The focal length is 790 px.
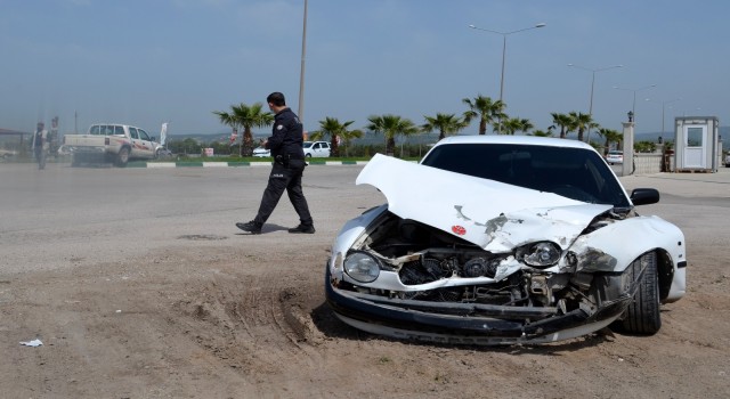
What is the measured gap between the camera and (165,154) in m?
32.6

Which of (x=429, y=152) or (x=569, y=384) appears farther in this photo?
(x=429, y=152)

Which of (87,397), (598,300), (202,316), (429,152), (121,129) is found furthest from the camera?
(121,129)

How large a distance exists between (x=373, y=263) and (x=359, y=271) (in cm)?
10

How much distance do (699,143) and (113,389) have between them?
35.9 m

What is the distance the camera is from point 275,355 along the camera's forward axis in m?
4.57

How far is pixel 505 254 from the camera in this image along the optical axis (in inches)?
179

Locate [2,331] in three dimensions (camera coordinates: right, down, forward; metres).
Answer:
(-2.26, 0.82, 4.93)

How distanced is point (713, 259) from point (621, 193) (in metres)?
3.09

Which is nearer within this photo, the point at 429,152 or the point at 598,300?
the point at 598,300

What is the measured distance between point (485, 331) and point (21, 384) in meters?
2.42

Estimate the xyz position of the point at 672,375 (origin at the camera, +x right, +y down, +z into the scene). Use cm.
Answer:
(169, 97, 434)

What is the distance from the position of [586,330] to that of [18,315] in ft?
12.0

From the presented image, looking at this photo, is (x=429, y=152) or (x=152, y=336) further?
(x=429, y=152)

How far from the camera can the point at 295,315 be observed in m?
5.51

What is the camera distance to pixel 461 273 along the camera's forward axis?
460 cm

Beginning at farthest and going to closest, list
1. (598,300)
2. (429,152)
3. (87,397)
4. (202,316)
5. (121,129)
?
1. (121,129)
2. (429,152)
3. (202,316)
4. (598,300)
5. (87,397)

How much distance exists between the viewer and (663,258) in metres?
5.10

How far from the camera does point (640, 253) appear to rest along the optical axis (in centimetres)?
461

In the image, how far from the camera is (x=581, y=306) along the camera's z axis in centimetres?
442

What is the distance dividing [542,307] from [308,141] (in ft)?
165

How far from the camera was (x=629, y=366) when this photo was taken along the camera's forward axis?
447cm

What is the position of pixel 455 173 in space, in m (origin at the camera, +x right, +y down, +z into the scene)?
(0.65, -0.18, 5.66)
